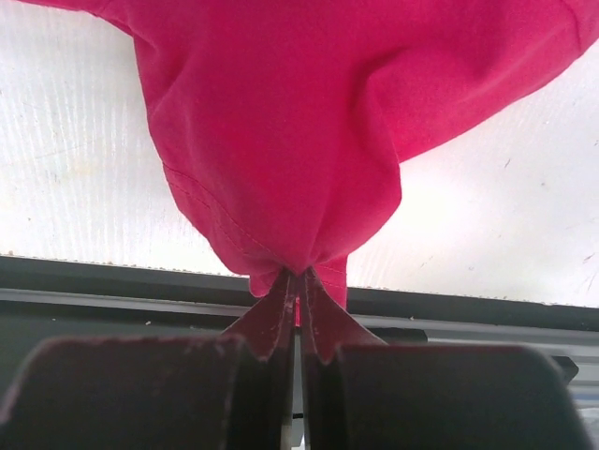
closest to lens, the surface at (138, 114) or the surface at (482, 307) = surface at (138, 114)
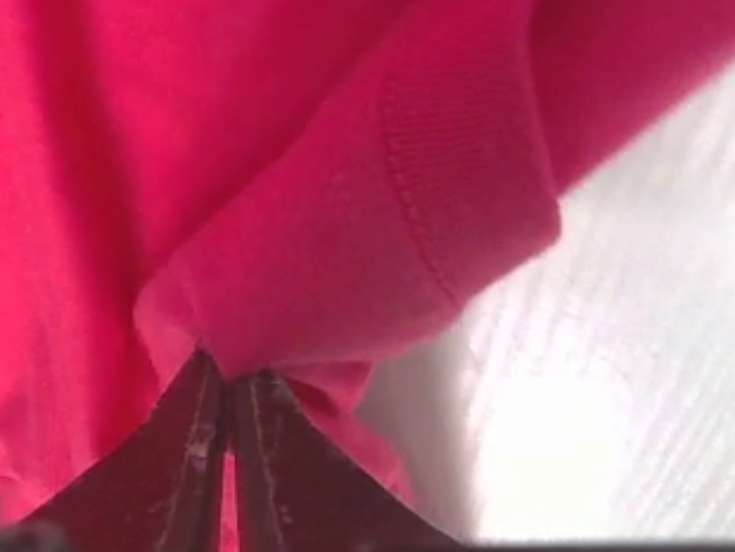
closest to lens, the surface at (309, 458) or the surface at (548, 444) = surface at (309, 458)
